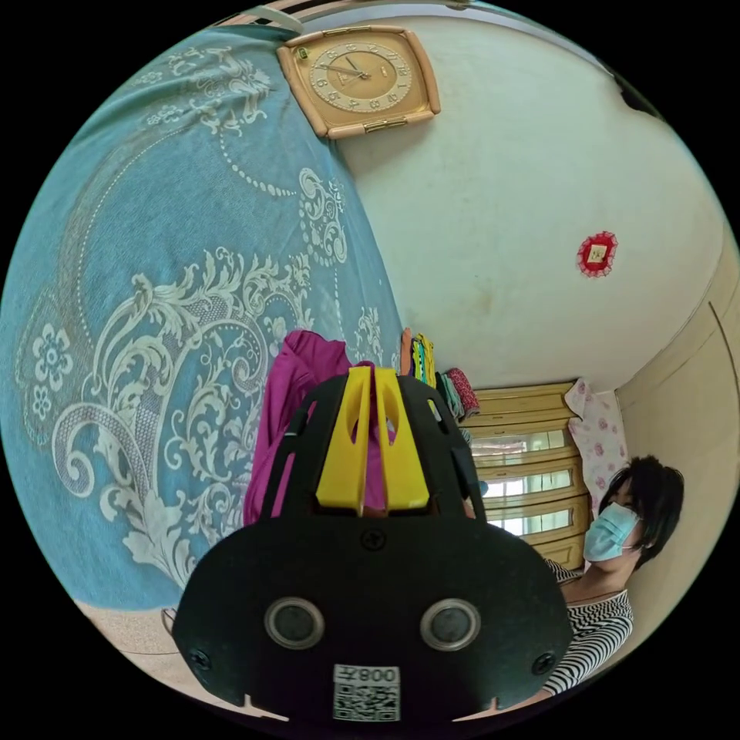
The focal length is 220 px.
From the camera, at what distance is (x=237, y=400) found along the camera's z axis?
0.257 m

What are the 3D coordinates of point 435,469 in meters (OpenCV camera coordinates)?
(0.022, 0.032, 0.069)

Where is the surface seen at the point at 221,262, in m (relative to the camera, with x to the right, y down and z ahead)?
(-0.203, -0.154, 0.227)

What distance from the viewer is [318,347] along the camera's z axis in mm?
431

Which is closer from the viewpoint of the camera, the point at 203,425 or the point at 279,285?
the point at 203,425

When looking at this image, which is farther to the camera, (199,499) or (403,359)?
(403,359)

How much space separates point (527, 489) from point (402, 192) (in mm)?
2763

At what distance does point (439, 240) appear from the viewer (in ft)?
3.059

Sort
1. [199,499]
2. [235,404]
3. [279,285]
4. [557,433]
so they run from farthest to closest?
[557,433] → [279,285] → [235,404] → [199,499]

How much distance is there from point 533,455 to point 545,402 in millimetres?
632

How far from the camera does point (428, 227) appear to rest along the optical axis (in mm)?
873

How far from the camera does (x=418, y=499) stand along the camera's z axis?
0.201ft

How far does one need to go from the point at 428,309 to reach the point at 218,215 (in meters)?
1.340

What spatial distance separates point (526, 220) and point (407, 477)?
4.130ft

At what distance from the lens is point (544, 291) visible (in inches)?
42.12

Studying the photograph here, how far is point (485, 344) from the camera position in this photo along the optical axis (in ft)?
5.438

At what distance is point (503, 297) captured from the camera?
1.192 m

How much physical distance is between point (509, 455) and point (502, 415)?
46.7 cm

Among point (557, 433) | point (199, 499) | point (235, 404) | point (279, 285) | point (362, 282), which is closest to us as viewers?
point (199, 499)

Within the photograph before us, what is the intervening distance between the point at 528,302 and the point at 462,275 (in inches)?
21.16

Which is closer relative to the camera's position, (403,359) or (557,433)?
(403,359)

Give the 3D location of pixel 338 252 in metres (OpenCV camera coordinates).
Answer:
(-0.100, -0.366, 0.578)

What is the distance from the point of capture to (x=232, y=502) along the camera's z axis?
218 mm
